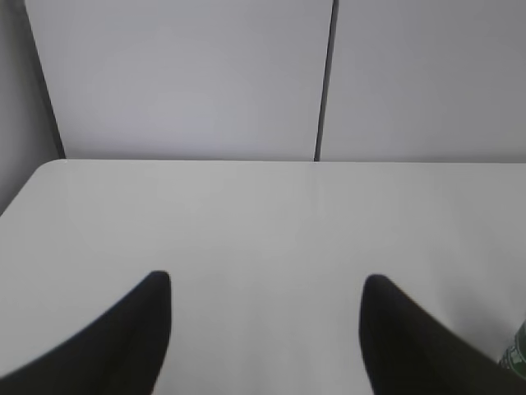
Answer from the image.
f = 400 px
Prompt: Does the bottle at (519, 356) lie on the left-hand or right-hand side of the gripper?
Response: right

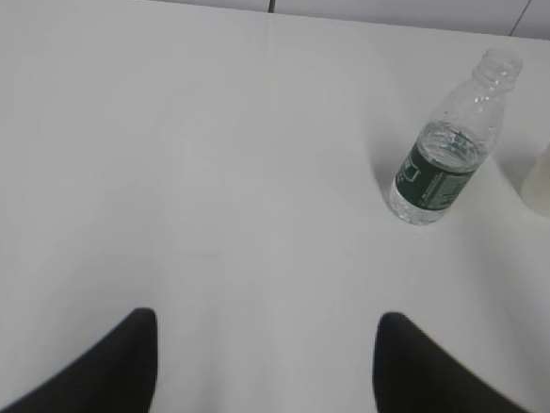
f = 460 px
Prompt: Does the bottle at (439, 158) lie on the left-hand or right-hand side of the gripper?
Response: right

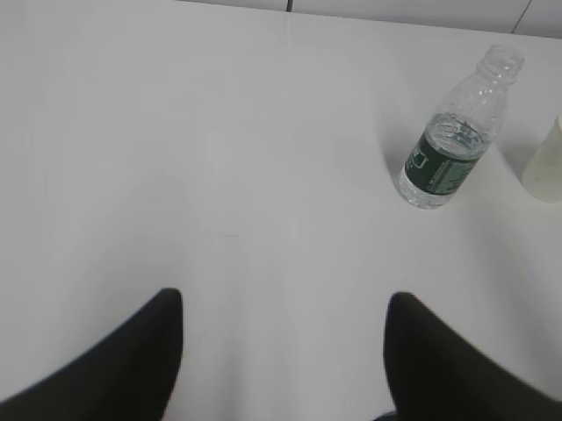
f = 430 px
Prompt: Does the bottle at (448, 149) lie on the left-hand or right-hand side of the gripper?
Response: right

